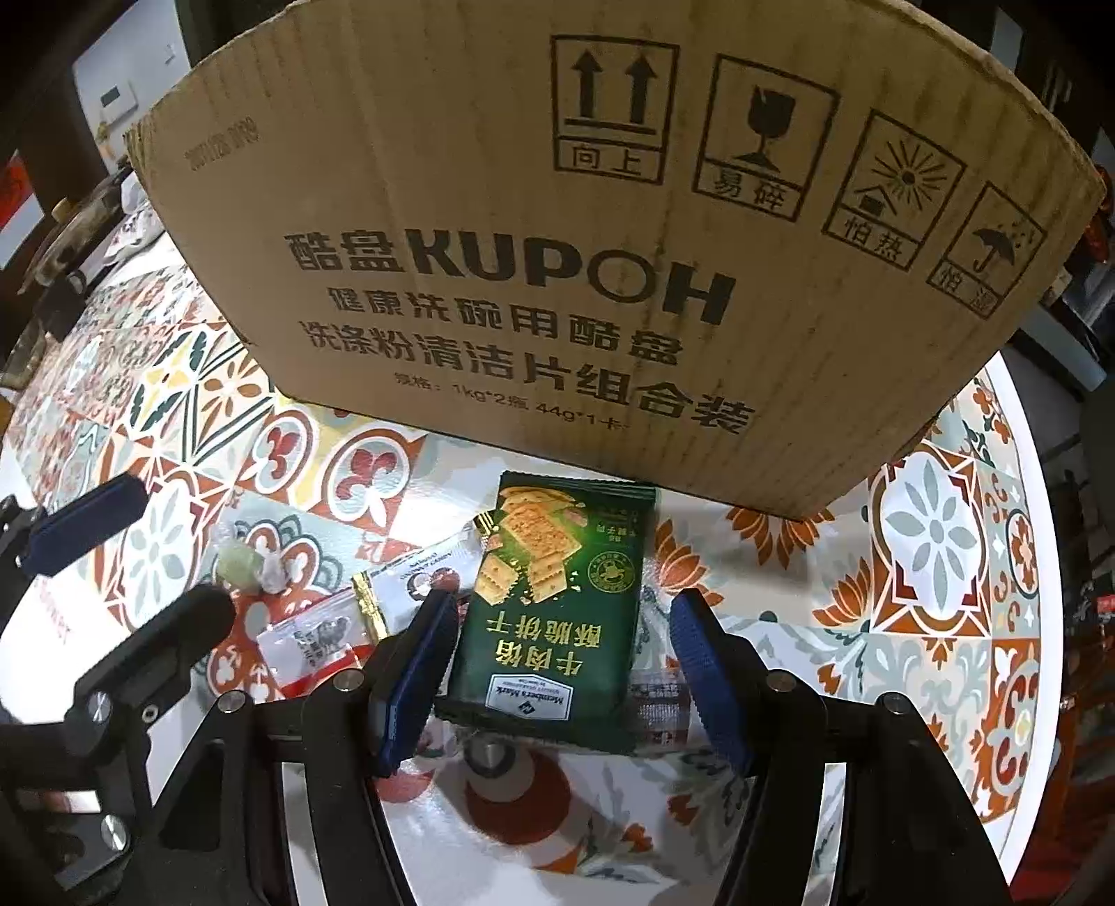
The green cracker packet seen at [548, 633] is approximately 0.046 meters in width.
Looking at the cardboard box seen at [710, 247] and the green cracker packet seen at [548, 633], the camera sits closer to the cardboard box.
